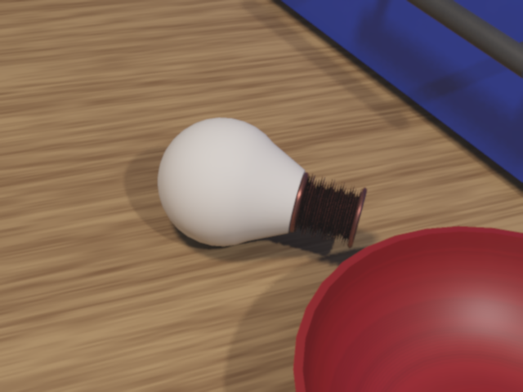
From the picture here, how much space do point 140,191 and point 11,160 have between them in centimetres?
5.9

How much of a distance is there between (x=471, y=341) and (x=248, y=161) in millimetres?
108

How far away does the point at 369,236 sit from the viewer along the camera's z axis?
40.0 cm

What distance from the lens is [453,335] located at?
0.349 meters

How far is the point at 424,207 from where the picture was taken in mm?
420

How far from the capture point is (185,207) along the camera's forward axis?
1.161 feet

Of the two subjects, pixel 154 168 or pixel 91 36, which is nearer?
pixel 154 168

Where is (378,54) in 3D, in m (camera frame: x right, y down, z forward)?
(0.061, -0.074, 0.480)

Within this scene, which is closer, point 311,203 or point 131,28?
point 311,203

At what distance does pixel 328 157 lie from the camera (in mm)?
439

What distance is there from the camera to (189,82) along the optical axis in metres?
0.471

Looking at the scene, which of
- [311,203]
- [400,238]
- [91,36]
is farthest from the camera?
[91,36]

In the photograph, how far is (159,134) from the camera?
435mm

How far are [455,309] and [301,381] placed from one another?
3.69 inches

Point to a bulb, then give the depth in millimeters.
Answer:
(247, 189), 350 millimeters

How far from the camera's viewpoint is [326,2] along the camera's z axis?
50.1 cm

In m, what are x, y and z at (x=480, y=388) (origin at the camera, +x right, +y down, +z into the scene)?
(0.080, 0.070, 0.338)

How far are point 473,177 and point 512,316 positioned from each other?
0.344 ft
